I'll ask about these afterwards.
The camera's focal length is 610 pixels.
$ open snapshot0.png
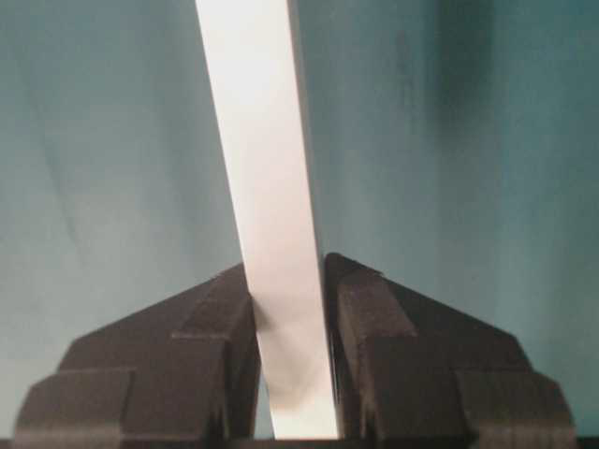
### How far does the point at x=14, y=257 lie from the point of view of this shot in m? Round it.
around 0.38 meters

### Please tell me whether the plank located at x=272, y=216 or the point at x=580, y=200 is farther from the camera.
the point at x=580, y=200

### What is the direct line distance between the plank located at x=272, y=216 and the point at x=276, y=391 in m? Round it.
around 0.04 meters

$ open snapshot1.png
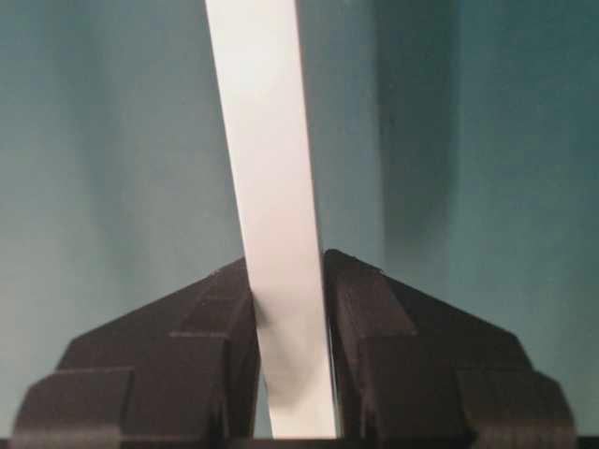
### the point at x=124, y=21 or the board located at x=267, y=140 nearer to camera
the board located at x=267, y=140

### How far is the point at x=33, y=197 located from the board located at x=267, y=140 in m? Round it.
around 0.20 meters

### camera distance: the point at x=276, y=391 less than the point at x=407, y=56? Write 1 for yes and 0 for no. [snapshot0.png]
1

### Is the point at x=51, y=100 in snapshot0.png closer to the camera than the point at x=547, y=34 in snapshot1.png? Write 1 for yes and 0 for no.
0

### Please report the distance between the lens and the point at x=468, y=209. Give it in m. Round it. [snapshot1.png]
around 0.27 meters

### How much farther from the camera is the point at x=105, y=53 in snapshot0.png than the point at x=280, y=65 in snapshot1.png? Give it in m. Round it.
0.21 meters

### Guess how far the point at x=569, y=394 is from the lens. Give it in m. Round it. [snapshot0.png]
around 0.40 meters

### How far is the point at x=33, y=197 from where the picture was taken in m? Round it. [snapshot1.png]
around 0.27 meters

